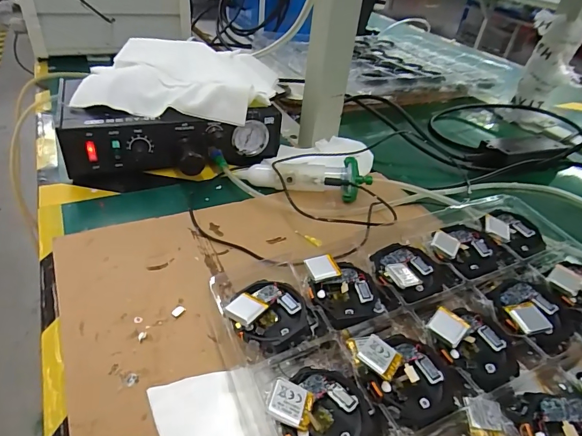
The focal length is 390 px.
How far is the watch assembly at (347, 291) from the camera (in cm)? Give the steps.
Opposite edges: (337, 263), (362, 322)
True size: about 4.7 cm
Size in the image = sqrt((362 - 337)^2 + (322 - 263)^2) = 64 px
Distance from the camera = focal length * true size / size in the image = 390 * 4.7 / 64 = 28.6 cm
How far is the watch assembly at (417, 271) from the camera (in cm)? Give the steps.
Opposite edges: (379, 249), (437, 293)
True size: about 5.6 cm
Size in the image = sqrt((437 - 379)^2 + (293 - 249)^2) = 73 px
Distance from the camera = focal length * true size / size in the image = 390 * 5.6 / 73 = 29.9 cm
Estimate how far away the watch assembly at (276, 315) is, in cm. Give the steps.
Opposite edges: (250, 284), (291, 347)
True size: about 4.9 cm
Size in the image = sqrt((291 - 250)^2 + (347 - 284)^2) = 75 px
Distance from the camera = focal length * true size / size in the image = 390 * 4.9 / 75 = 25.5 cm
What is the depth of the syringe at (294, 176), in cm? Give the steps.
Opposite edges: (251, 185), (372, 177)
True size: about 13.2 cm
Size in the image = sqrt((372 - 251)^2 + (185 - 177)^2) = 121 px
Distance from the camera = focal length * true size / size in the image = 390 * 13.2 / 121 = 42.5 cm
